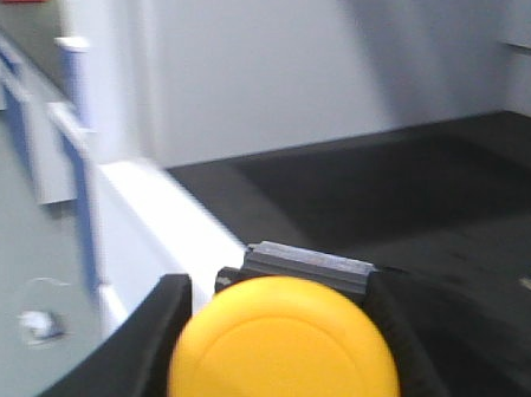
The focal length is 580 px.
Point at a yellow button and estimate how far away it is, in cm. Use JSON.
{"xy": [283, 375], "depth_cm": 9.5}
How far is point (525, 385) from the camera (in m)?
0.440
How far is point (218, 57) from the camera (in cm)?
79.7
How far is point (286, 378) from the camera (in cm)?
9.5
